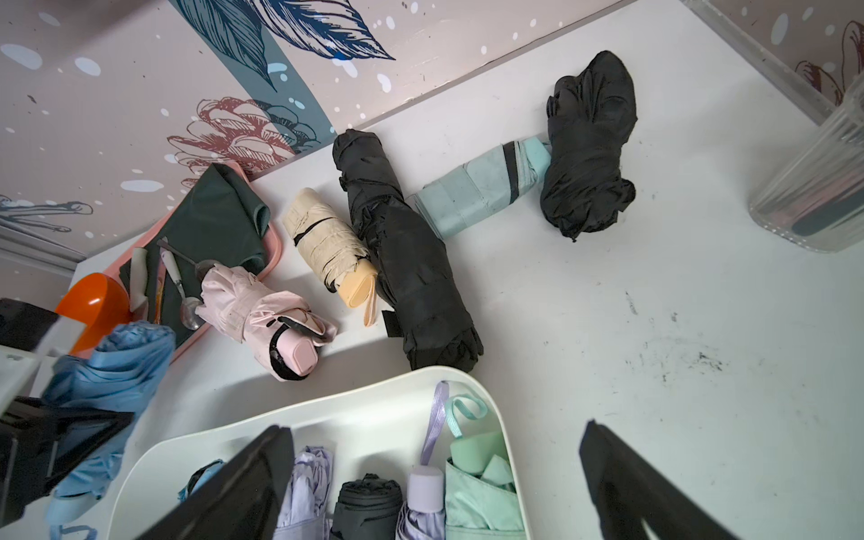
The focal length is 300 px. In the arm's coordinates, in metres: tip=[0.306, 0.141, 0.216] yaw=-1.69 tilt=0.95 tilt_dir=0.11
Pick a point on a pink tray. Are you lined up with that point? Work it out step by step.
Pink tray: pixel (275, 250)
Where the gripper would land if lowered straight down: (498, 431)
Error right in the picture ≈ -0.301 m
Error up in the picture ≈ 0.210 m
Picture right, in the arm's axes = (cos(yaw), sin(yaw)) = (cos(-1.69), sin(-1.69)) = (-0.119, -0.993)
Picture up, in the arm's axes = (-sin(yaw), cos(yaw)) = (0.993, -0.119)
Move = error right · picture right + error up · picture up = -0.301 · (-0.119, -0.993) + 0.210 · (0.993, -0.119) = (0.244, 0.274) m
New position = tip + move = (0.306, 0.141) + (0.244, 0.274) = (0.550, 0.415) m
Distance to move = √(0.244² + 0.274²) = 0.367 m
Lined up (within 0.02 m)? 0.367 ≥ 0.02, so no
